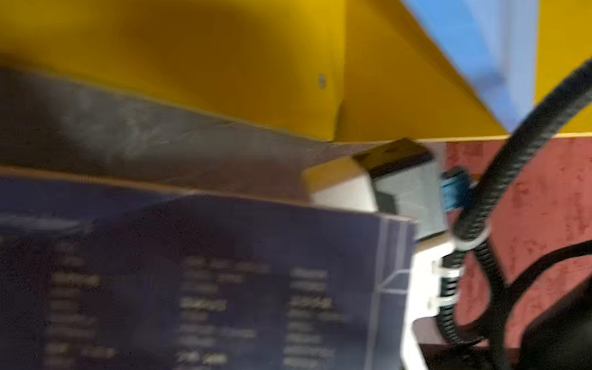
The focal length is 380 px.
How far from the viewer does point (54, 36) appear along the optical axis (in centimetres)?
14.9

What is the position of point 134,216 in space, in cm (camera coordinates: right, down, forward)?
(-3.9, 0.8, 10.5)

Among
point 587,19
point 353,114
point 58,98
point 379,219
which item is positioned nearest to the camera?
point 379,219

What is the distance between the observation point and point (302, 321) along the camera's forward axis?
4.09 inches

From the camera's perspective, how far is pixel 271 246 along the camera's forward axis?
10.3cm

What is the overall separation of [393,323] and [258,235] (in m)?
0.04

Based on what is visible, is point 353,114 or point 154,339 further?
point 353,114

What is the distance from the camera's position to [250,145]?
0.23m

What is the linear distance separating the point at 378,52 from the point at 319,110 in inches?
2.29

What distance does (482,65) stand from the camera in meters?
0.11

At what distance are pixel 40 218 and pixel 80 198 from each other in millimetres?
10

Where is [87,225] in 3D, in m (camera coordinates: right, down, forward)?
(-0.050, 0.010, 0.105)

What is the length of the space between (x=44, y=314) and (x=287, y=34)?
0.19m

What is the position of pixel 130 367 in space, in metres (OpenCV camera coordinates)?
(-0.042, 0.045, 0.105)

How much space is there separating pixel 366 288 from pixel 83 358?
0.07 m

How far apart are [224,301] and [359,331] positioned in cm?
3.8

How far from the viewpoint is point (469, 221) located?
135 millimetres

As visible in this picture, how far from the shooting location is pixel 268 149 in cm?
24.7

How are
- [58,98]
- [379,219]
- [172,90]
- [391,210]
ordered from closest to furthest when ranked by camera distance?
[379,219] < [391,210] < [58,98] < [172,90]

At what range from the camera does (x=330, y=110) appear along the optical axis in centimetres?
28.1

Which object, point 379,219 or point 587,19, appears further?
point 587,19

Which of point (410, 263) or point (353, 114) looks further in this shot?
point (353, 114)

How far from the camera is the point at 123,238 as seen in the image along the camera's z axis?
105mm
